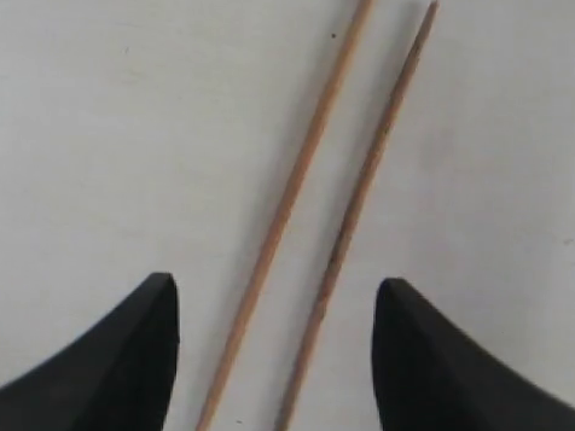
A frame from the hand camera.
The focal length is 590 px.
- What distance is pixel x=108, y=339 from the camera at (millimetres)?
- I'd say 91 mm.
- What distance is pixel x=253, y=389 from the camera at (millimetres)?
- I'd say 295 mm.
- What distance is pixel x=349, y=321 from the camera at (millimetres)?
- I'd say 296 mm.
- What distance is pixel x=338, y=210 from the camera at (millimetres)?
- I'd say 282 mm.
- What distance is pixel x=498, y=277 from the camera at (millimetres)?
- I'd say 305 mm.
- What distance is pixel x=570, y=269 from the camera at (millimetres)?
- I'd say 312 mm.
